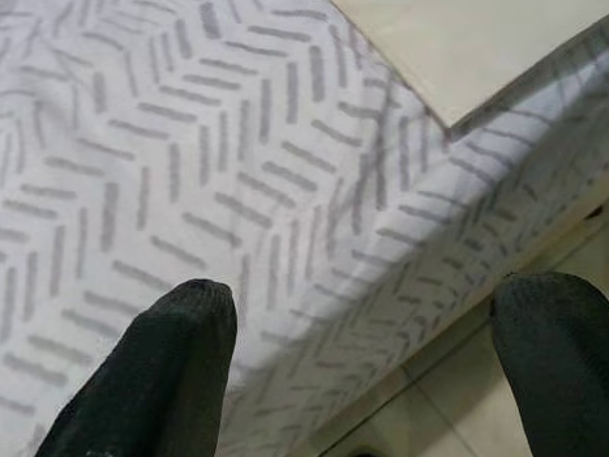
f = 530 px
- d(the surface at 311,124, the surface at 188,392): 200 mm
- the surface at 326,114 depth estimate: 258 mm
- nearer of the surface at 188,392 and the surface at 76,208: the surface at 188,392
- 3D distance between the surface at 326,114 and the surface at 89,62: 132 mm
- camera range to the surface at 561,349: 74 mm
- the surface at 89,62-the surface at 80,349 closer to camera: the surface at 80,349
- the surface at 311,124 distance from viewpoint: 257 mm
